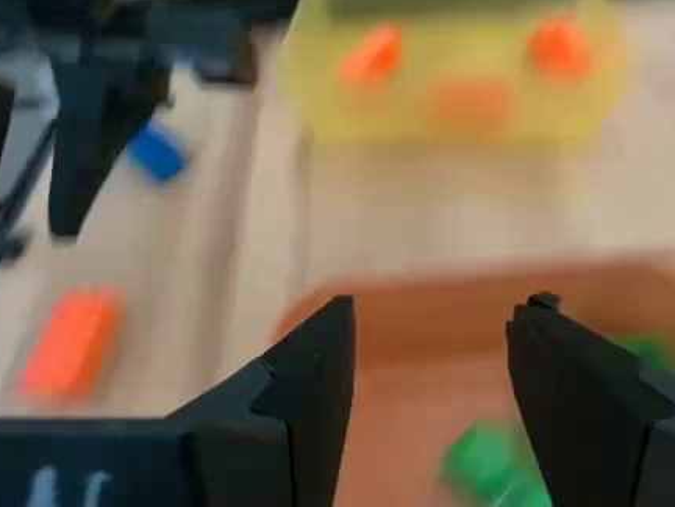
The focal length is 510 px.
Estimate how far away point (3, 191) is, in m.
0.411
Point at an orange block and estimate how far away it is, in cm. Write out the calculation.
Position in the image: (75, 337)
Opposite edges: (49, 397), (99, 290)
Span in the image = sqrt((99 - 49)**2 + (397 - 290)**2) = 118 px
Actual span ~ 6.7 cm
Distance = focal length * actual span / span in the image = 510 * 6.7 / 118 = 29.0 cm
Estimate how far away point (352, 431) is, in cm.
27.1
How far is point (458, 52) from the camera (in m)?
0.469
